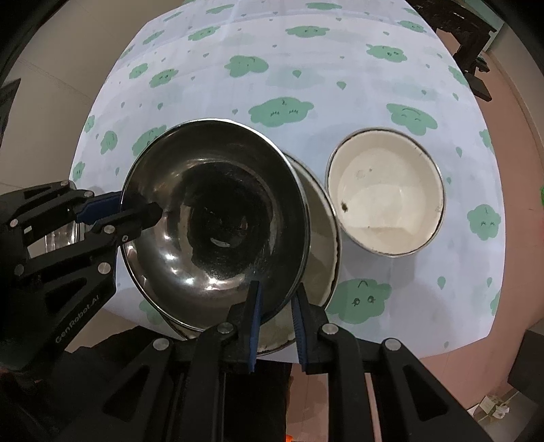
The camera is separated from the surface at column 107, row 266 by 7.7 centimetres.
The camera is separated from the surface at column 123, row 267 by 23.1 centimetres.
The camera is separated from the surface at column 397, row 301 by 17.5 centimetres.
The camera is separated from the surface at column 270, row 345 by 13.0 centimetres.
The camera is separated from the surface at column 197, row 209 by 15.5 centimetres.
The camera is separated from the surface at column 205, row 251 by 15.8 centimetres.
